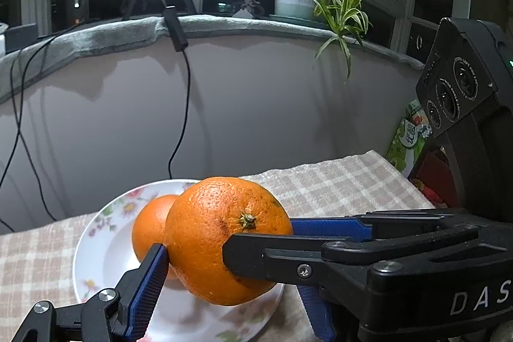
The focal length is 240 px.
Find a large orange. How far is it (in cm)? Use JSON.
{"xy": [211, 238], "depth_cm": 10.5}
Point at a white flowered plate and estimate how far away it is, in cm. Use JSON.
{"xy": [196, 335], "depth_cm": 14.5}
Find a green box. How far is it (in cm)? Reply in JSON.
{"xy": [406, 140], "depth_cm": 61.8}
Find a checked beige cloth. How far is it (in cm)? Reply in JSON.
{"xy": [332, 179], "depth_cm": 32.3}
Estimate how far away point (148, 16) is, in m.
0.277
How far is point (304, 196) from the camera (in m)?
0.291
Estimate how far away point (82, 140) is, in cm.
33.1
